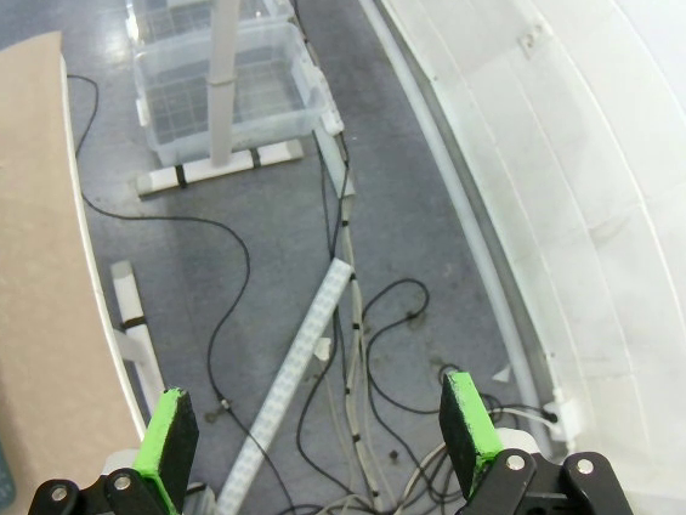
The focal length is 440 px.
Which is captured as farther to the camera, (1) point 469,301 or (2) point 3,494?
(1) point 469,301

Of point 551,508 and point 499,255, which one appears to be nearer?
point 551,508

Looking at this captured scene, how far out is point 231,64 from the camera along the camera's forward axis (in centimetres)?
80.4

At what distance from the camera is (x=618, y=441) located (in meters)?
1.02

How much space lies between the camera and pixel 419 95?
4.871 ft

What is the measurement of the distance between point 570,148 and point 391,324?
0.69 meters

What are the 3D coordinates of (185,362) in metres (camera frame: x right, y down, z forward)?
(-0.416, 0.273, 1.086)

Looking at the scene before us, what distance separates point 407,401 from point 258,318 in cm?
48.5

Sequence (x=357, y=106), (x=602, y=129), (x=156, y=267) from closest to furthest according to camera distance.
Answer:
(x=602, y=129) → (x=156, y=267) → (x=357, y=106)

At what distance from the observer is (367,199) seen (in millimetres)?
1340

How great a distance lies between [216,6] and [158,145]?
564mm

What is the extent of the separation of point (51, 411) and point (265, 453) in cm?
90.4

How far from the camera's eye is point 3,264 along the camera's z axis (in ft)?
0.90

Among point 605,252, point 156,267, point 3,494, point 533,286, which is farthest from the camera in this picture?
point 533,286

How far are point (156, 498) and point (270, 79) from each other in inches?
57.47

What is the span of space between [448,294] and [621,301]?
529 millimetres

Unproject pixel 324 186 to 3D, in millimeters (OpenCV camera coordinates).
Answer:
(-54, -213, 1312)

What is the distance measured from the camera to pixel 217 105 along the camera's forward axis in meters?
0.92

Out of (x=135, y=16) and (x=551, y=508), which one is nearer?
(x=551, y=508)

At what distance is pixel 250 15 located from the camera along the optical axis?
1.42m

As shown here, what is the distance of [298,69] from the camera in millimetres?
1308

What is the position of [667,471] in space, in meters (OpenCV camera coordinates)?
(0.874, 0.559, 0.843)

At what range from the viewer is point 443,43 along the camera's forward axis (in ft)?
4.32
